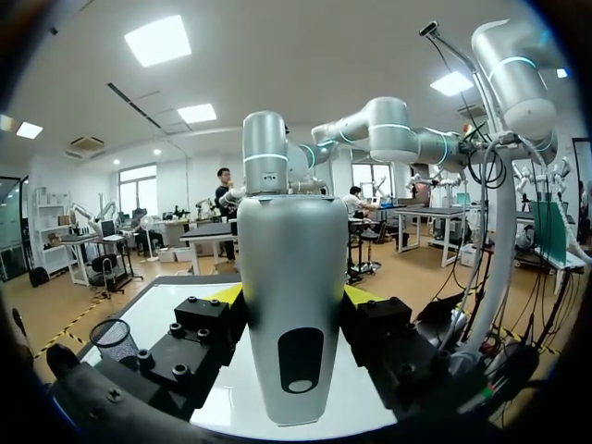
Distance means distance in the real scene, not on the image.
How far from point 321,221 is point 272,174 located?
322 mm

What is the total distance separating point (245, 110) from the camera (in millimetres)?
2964

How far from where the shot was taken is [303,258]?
0.264 ft

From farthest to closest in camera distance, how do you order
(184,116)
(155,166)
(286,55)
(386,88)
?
1. (155,166)
2. (184,116)
3. (386,88)
4. (286,55)

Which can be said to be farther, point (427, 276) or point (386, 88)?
point (386, 88)

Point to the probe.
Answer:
(293, 306)

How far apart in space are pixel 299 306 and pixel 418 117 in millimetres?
4664

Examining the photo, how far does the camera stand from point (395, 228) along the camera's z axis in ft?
13.507

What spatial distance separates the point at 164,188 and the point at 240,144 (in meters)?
2.593

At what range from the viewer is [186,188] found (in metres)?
4.794

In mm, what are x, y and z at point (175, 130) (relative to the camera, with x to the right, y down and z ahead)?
(-2408, -1709, 3112)

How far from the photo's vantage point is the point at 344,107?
312.2 centimetres

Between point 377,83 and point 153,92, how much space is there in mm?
3127

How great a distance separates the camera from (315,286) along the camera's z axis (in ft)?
0.270

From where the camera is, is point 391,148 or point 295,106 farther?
point 295,106

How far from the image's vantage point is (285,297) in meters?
0.081

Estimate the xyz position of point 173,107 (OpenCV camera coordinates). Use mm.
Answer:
(-1894, -1683, 2255)

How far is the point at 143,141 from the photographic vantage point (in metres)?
3.070
